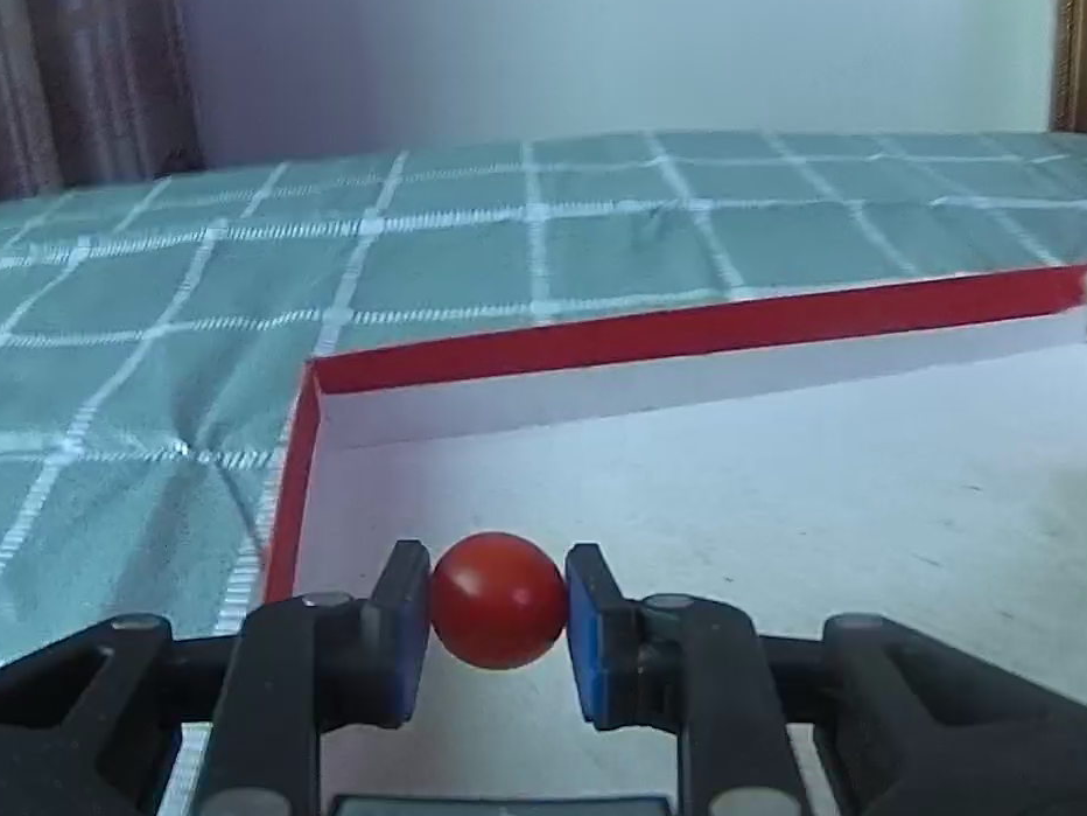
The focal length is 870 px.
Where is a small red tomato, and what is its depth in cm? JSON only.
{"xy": [497, 588], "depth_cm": 12.9}
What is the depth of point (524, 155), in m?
0.585
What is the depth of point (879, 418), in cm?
27.8
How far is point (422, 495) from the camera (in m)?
0.263
